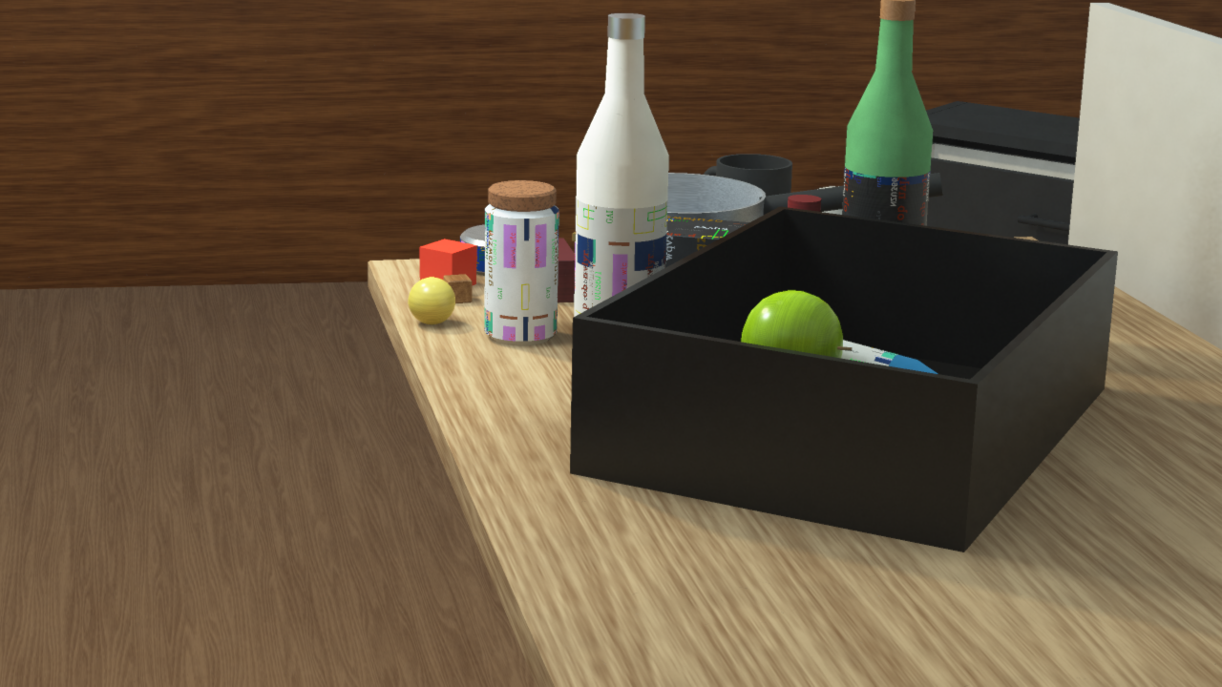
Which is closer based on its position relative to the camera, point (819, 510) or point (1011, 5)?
point (819, 510)

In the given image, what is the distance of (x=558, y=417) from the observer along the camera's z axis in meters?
1.633

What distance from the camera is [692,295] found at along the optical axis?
1.654 metres

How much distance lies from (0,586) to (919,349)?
71.63 inches

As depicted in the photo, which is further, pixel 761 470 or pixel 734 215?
pixel 734 215

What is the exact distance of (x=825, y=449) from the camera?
1416 millimetres

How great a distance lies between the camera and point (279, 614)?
3044mm

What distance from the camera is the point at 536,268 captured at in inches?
70.39

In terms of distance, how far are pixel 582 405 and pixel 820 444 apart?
0.603 feet

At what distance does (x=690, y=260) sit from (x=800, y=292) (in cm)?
19.0

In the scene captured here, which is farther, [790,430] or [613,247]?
[613,247]

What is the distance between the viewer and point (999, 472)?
4.737 ft

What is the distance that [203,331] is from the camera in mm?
4381

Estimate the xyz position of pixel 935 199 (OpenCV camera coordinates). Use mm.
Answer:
(469, -208, 2979)

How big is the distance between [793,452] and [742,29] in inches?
134.77

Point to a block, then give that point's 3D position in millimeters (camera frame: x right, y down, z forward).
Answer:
[448, 260], at (-155, -80, 1961)

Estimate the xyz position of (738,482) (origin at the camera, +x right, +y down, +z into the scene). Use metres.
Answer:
(0.090, 0.098, 1.453)

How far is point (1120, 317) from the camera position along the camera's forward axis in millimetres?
1941

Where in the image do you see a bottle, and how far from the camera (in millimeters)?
(621, 178), 1666 millimeters
